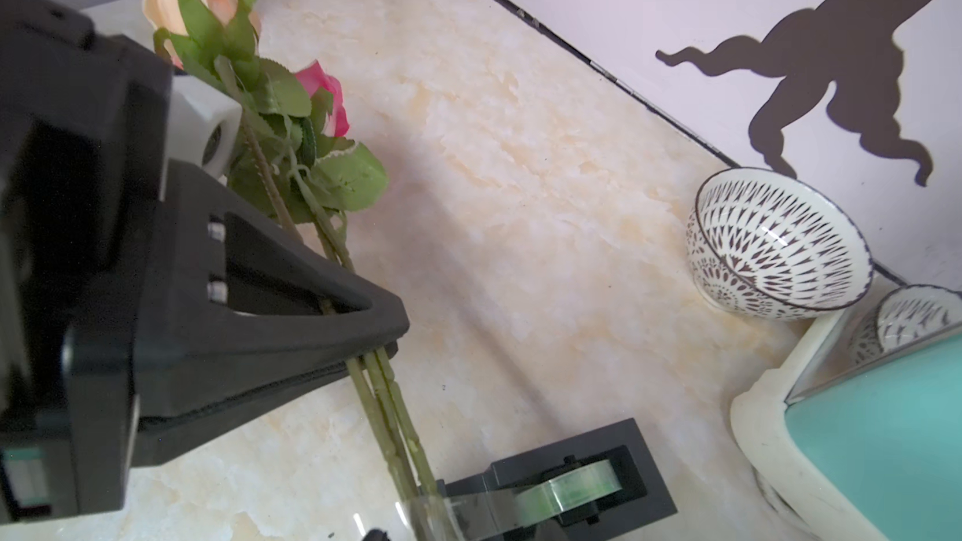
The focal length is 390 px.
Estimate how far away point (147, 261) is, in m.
0.08
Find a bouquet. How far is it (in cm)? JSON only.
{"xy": [395, 440], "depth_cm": 11.7}
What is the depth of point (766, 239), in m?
0.30
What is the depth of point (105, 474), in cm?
9.0
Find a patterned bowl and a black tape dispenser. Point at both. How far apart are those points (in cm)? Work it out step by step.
Patterned bowl: at (776, 251), depth ≈ 30.2 cm
Black tape dispenser: at (648, 492), depth ≈ 18.0 cm
Difference across the image ≈ 20.2 cm
Depth difference = 30.2 - 18.0 = 12.2 cm
Total distance = √(difference across the image² + depth difference²) = √(20.2² + 12.2²) = 23.6 cm
